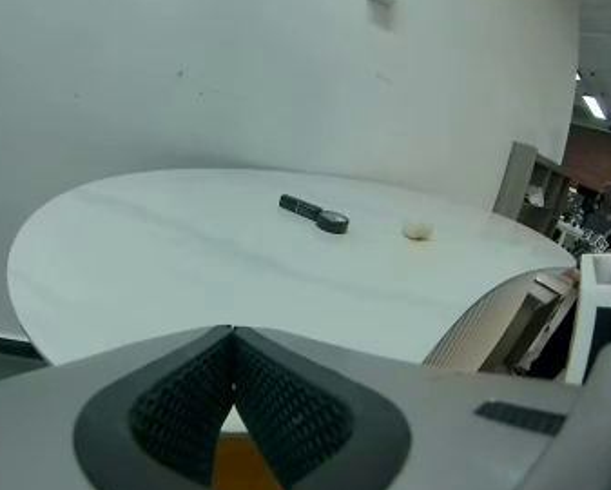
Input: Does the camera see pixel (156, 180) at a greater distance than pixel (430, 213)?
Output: No.
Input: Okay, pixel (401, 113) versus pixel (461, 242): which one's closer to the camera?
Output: Pixel (461, 242).
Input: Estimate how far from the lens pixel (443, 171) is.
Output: 39.7 inches.
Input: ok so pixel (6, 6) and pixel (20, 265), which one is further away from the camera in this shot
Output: Pixel (6, 6).
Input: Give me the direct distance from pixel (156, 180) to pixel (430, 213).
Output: 24.4 inches.
